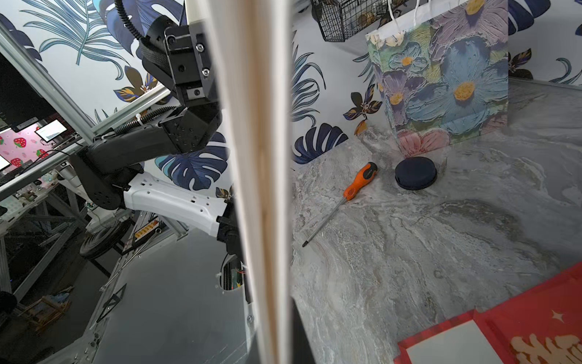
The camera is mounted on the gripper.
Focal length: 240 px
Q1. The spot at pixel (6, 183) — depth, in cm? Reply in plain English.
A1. The spot at pixel (6, 183) is at a depth of 65.0 centimetres.

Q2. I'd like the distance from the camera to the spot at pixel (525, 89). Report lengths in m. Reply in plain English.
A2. From where the picture was taken, the spot at pixel (525, 89) is about 0.602 metres away.

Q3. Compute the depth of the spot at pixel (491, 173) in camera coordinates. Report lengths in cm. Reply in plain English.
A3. The camera is separated from the spot at pixel (491, 173) by 48.5 centimetres.

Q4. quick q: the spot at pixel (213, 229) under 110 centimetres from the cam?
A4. yes

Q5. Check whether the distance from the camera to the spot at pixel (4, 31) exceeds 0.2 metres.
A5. yes

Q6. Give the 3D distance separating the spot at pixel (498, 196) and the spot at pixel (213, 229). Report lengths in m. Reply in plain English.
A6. The spot at pixel (498, 196) and the spot at pixel (213, 229) are 0.527 metres apart.

